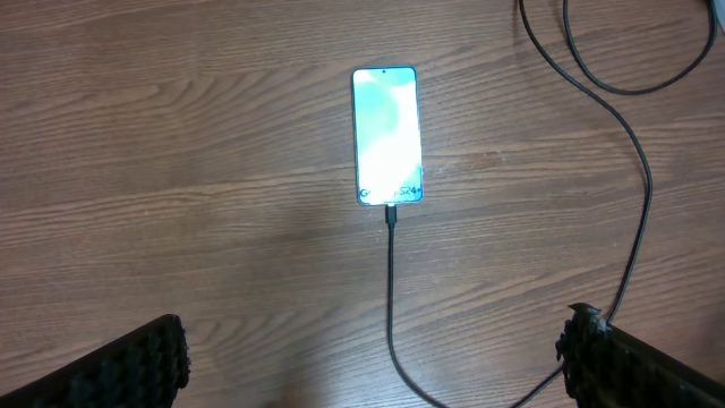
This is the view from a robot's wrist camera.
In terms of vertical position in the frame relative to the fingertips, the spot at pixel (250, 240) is further up.
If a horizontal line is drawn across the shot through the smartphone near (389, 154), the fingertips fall below it.
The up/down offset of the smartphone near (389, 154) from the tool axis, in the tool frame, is 6.3 cm down.
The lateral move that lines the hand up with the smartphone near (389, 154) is 3.0 cm to the right.
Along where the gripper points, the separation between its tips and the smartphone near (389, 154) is 33.7 cm.
